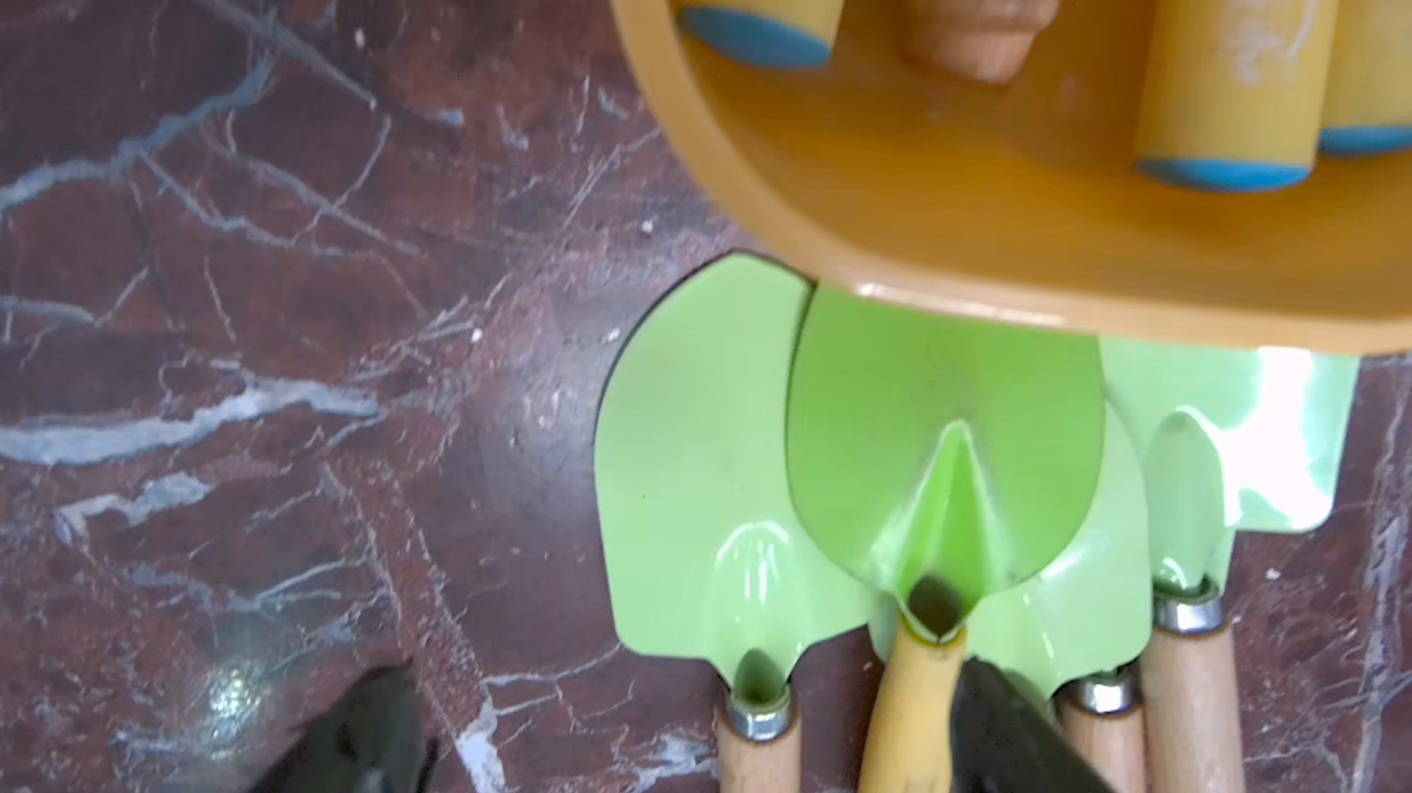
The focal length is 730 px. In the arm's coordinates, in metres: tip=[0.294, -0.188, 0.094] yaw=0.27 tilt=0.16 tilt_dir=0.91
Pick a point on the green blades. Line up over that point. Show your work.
Green blades: at (701, 452)
Going straight down, the gripper lands at: (634, 383)
Offset right in the picture ≈ 0.014 m
Offset up in the picture ≈ -0.015 m
Picture right, in the arm's axes = (cos(yaw), sin(yaw)) = (cos(0.27), sin(0.27)) = (0.964, 0.267)
Picture up, in the arm's axes = (-sin(yaw), cos(yaw)) = (-0.267, 0.964)
Move = offset right × picture right + offset up × picture up = 0.014 × (0.964, 0.267) + (-0.015) × (-0.267, 0.964) = (0.018, -0.011) m
Target = tip + move = (0.294, -0.188) + (0.018, -0.011) = (0.312, -0.199) m
Length of the move = √(0.018² + (-0.011)²) = 0.021 m
Lined up to begin with (within 0.02 m)? 0.021 ≥ 0.02, so no
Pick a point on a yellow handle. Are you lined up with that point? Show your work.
Yellow handle: at (903, 768)
Going straight down, the gripper lands at: (634, 383)
Offset right in the picture ≈ 0.067 m
Offset up in the picture ≈ -0.104 m
Picture right, in the arm's axes = (cos(yaw), sin(yaw)) = (cos(0.27), sin(0.27)) = (0.964, 0.267)
Picture up, in the arm's axes = (-sin(yaw), cos(yaw)) = (-0.267, 0.964)
Move = offset right × picture right + offset up × picture up = 0.067 × (0.964, 0.267) + (-0.104) × (-0.267, 0.964) = (0.092, -0.082) m
Target = tip + move = (0.294, -0.188) + (0.092, -0.082) = (0.386, -0.270) m
Length of the move = √(0.092² + (-0.082)²) = 0.123 m
Lined up (within 0.02 m)? 0.123 ≥ 0.02, so no
